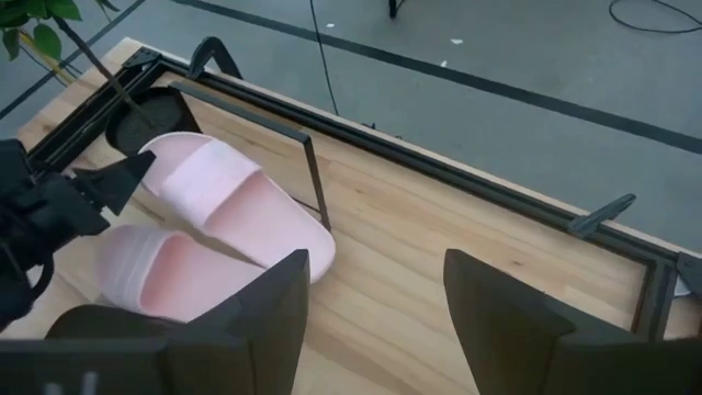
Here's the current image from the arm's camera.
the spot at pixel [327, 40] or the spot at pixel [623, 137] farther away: spot at pixel [327, 40]
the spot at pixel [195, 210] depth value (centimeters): 40.7
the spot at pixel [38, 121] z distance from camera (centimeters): 69.5
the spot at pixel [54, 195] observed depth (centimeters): 28.5
